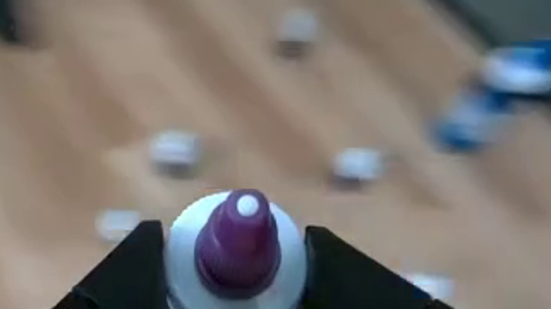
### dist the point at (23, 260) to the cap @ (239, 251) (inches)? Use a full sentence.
The actual distance between the point at (23, 260) and the cap @ (239, 251) is close to 12.0 inches.

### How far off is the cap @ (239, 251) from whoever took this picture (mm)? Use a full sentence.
The camera sees the cap @ (239, 251) at a depth of 86 millimetres.

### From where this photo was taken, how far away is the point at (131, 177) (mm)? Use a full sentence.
Seen from the camera, the point at (131, 177) lies at a depth of 383 millimetres.

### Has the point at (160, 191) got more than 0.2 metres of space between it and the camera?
Yes

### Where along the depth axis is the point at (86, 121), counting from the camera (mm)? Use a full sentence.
The point at (86, 121) is at a depth of 395 millimetres.

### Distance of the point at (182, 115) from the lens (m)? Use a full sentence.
The distance from the camera to the point at (182, 115) is 0.414 metres.

